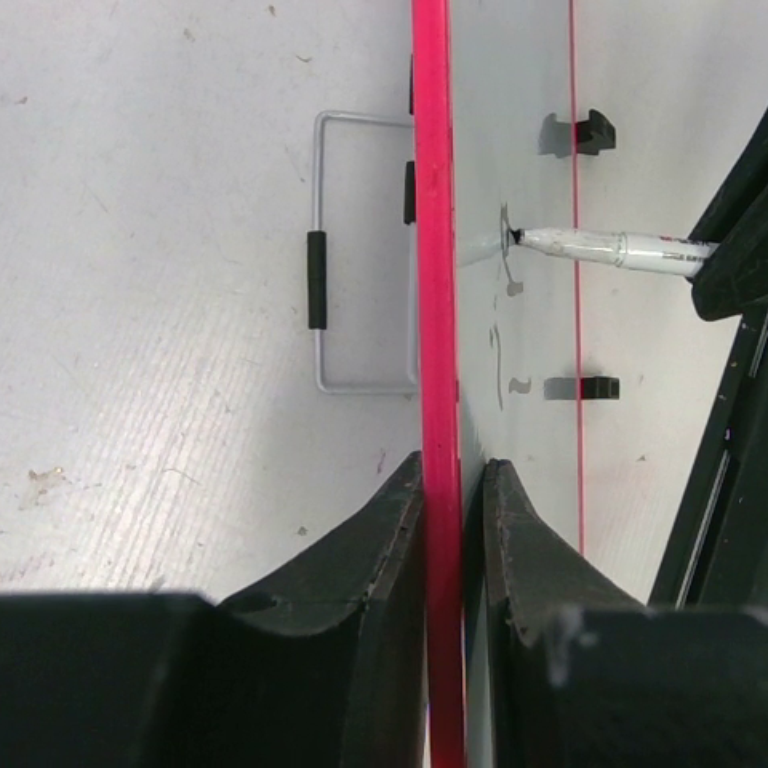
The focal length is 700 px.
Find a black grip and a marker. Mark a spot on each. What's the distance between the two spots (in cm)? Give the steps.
Black grip: at (316, 236), depth: about 37.5 cm
Marker: at (660, 255), depth: about 18.8 cm
Gap in the image plane: about 14.7 cm
Depth gap = 37.5 - 18.8 = 18.7 cm
Total distance = sqrt(gap in the image plane^2 + depth gap^2) = sqrt(14.7^2 + 18.7^2) = 23.8 cm
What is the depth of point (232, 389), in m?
0.366
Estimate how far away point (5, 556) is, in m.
0.336
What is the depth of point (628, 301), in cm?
43.7
